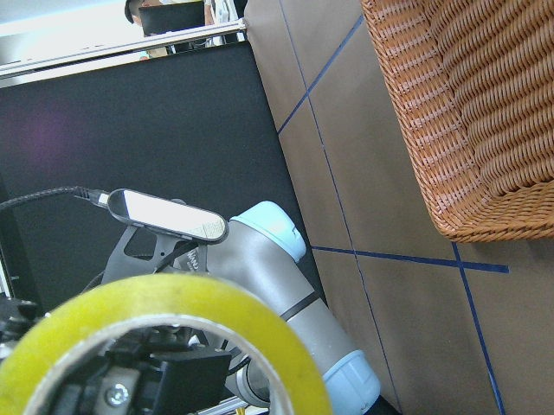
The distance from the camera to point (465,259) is 21.6 in.
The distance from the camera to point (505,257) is 18.5 in.
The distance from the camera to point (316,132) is 38.7 in.
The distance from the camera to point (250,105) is 53.3 in.
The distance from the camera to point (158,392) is 7.4 in.
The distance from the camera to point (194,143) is 51.9 in.
